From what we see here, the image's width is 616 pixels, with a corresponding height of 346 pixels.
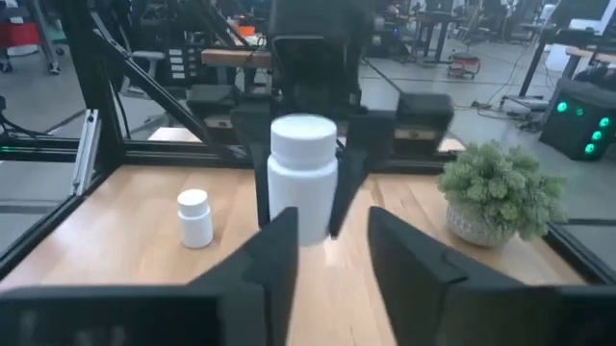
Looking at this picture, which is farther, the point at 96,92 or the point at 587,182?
the point at 587,182

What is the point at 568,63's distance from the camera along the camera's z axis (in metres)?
3.249

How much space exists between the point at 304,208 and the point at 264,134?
0.068m

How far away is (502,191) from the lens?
1.214ft

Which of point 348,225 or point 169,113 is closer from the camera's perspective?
point 348,225

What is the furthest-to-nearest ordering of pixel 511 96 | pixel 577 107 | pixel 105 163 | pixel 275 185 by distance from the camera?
pixel 511 96 > pixel 577 107 > pixel 105 163 > pixel 275 185

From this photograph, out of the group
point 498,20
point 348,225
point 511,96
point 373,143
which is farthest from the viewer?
point 498,20

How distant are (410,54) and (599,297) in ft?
17.566

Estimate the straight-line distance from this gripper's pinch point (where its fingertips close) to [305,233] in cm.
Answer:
7.7

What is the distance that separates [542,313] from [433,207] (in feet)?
1.723

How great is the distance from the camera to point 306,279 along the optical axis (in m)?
0.378

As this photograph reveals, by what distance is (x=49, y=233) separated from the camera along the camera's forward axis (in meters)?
0.431

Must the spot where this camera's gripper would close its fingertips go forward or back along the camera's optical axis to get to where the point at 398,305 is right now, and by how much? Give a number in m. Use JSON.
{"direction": "back", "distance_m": 0.026}

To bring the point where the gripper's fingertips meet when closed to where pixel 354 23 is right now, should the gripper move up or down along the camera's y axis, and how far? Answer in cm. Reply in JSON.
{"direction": "up", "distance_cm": 10.4}

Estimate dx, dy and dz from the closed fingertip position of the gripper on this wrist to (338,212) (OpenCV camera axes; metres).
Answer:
(0.009, 0.006, 0.085)

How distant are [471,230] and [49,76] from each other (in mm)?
5041

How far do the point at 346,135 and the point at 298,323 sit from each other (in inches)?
8.82

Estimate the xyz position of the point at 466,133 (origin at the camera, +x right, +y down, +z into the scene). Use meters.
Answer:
(1.658, -0.423, 3.225)

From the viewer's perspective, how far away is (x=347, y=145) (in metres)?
0.200

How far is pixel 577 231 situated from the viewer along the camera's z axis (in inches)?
77.79

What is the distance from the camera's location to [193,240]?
407 mm

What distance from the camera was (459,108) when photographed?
153.57 inches

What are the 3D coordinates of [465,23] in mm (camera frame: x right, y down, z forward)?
(2298, -2178, 4478)

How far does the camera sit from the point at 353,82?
21.6 cm

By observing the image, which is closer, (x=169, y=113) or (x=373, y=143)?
(x=373, y=143)

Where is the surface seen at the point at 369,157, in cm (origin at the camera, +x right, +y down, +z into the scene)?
(4.0, -1.1, 20.3)

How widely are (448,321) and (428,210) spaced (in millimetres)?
493
